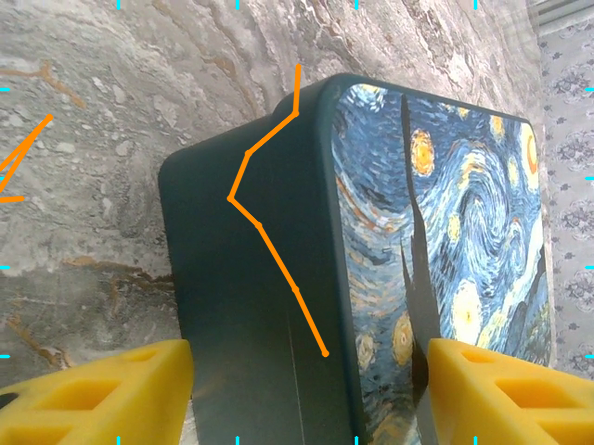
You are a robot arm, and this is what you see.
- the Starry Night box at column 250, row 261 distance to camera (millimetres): 88
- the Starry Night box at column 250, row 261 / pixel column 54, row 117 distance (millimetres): 68
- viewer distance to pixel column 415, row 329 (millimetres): 87
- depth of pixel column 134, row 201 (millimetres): 114
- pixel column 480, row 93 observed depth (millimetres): 359
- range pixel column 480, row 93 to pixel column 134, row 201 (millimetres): 360
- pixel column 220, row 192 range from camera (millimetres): 93
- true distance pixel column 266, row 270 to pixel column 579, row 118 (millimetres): 720
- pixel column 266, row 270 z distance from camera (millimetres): 84
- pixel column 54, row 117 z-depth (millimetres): 99
